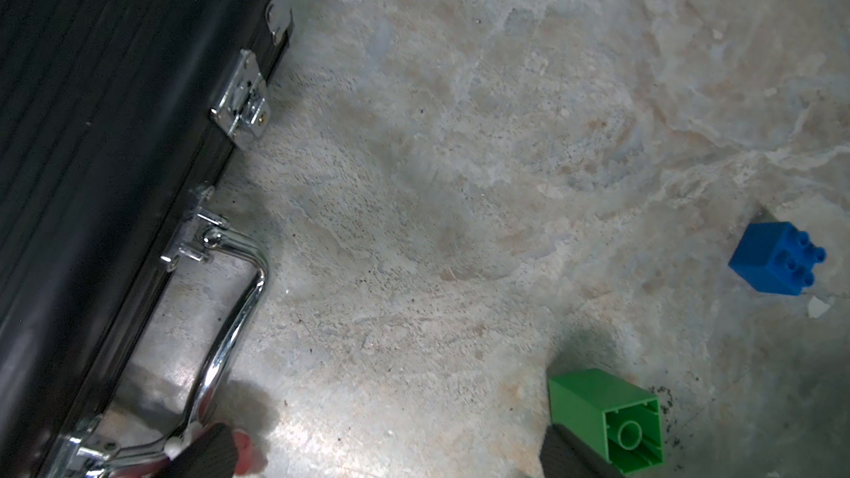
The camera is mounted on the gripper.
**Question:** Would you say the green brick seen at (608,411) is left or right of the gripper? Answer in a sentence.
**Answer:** Compared with the jaws, the green brick seen at (608,411) is off to the right.

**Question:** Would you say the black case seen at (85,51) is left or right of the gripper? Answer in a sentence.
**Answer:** Compared with the jaws, the black case seen at (85,51) is off to the left.

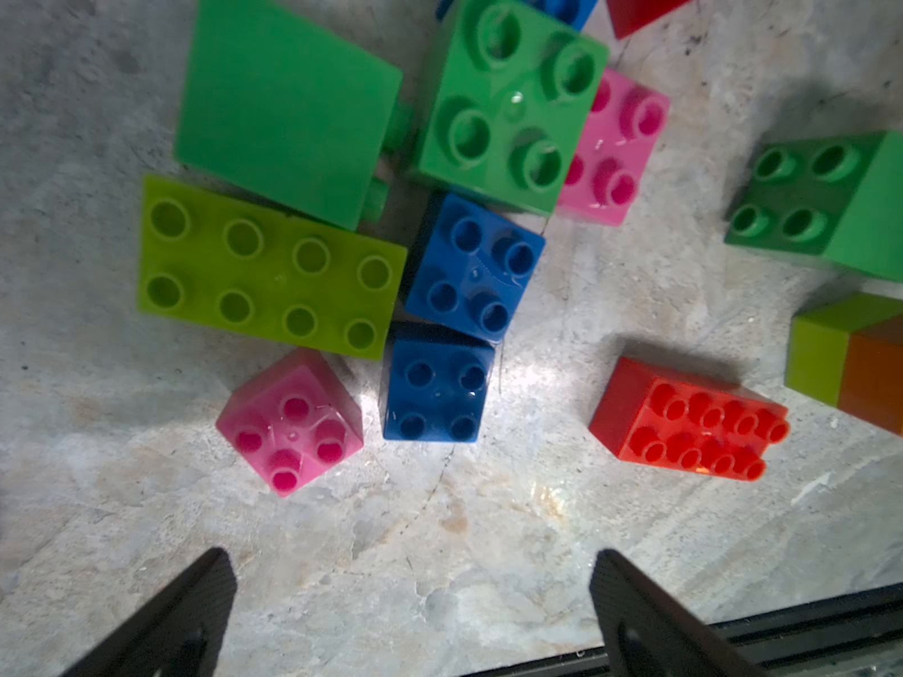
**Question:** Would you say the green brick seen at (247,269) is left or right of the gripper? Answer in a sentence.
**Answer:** Compared with the jaws, the green brick seen at (247,269) is off to the left.

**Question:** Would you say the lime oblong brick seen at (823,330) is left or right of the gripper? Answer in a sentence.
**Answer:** Compared with the jaws, the lime oblong brick seen at (823,330) is off to the right.

